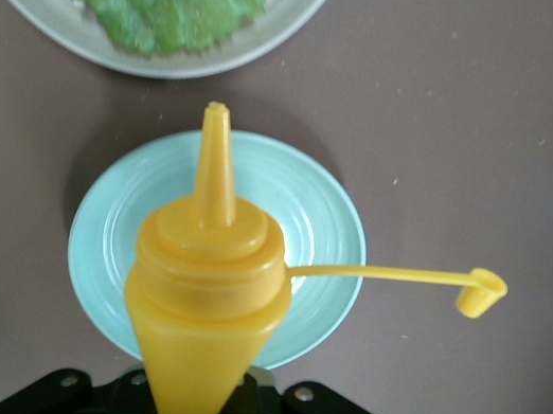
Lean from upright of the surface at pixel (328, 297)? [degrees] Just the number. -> 49
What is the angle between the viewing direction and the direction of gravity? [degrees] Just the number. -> 27
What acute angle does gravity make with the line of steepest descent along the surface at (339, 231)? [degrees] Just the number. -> 57
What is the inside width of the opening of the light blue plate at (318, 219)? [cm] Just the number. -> 18.8
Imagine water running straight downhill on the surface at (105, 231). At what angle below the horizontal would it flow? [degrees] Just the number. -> 30
